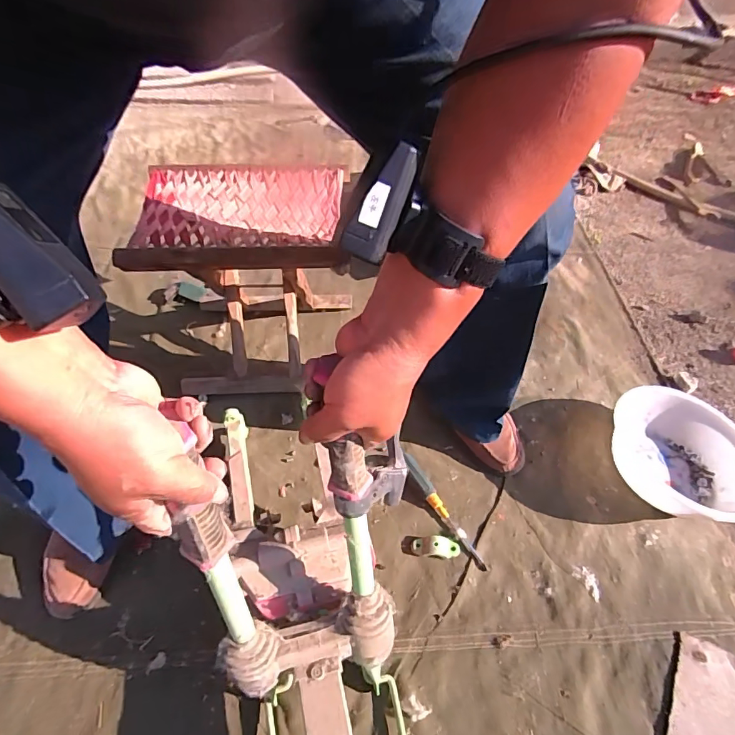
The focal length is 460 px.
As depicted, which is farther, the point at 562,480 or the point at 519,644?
the point at 562,480

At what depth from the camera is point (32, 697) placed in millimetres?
536

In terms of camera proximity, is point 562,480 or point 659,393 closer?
point 562,480

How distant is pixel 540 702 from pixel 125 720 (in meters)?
0.52

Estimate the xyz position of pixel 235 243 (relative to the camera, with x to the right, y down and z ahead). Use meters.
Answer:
(-0.186, -0.169, 0.685)

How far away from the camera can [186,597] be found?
60.8 cm

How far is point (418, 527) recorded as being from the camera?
68.9 cm

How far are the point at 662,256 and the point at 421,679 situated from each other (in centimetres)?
125.0

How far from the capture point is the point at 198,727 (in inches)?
19.95

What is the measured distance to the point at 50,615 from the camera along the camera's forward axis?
595 millimetres

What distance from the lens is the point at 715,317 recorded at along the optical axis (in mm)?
1110

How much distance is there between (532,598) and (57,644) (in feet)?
2.16

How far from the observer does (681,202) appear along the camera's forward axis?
144.7 cm

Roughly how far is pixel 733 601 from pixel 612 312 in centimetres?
66.8

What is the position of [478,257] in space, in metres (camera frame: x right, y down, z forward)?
(0.073, -0.068, 0.308)

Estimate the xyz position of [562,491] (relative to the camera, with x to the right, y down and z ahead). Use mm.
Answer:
(331, 214, 741)

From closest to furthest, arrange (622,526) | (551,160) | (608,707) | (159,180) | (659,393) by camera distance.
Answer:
(551,160), (608,707), (622,526), (159,180), (659,393)

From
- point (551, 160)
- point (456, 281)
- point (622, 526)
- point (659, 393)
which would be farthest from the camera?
point (659, 393)

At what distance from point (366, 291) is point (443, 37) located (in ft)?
2.38

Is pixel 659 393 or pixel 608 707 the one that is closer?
pixel 608 707

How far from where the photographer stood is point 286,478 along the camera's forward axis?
749mm

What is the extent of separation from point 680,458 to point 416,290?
749 millimetres

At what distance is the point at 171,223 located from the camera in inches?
27.79
